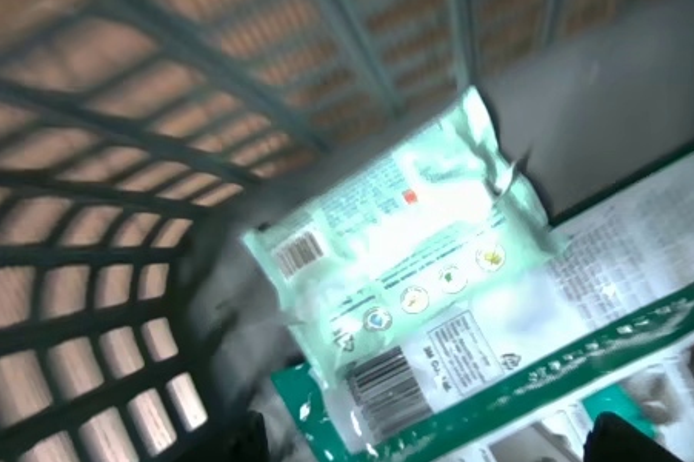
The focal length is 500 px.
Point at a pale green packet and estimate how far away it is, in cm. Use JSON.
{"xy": [427, 230], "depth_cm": 22.1}
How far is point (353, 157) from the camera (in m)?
0.230
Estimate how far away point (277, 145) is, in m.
0.203
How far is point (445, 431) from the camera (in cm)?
23.7
